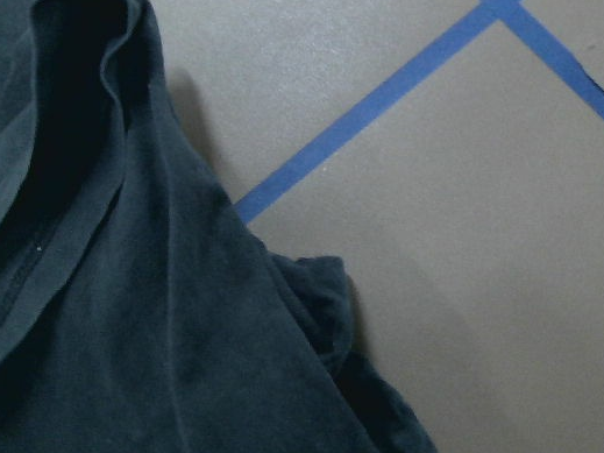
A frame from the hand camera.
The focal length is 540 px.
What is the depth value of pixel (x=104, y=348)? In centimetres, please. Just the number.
20.4
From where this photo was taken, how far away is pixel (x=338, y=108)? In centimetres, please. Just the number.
22.0
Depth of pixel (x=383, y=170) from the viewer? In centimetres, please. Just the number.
21.1
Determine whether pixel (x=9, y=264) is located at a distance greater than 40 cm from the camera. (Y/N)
N.
